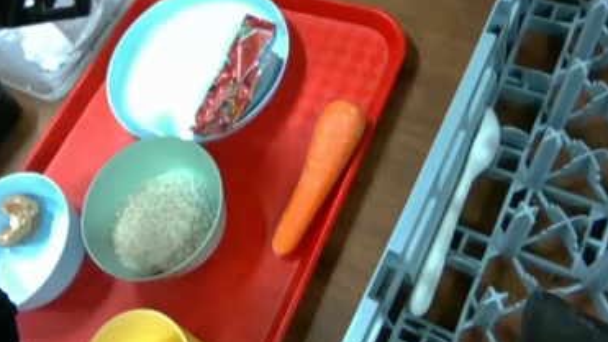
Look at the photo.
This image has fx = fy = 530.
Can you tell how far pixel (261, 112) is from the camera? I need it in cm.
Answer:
47.7 cm, roughly.
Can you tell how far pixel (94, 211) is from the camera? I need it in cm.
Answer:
42.9 cm, roughly.
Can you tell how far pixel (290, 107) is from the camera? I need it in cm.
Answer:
47.2 cm, roughly.
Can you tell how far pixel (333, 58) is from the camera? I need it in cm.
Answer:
48.3 cm, roughly.
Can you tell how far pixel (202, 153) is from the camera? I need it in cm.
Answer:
42.1 cm, roughly.
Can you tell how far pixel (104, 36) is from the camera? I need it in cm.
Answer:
55.0 cm, roughly.
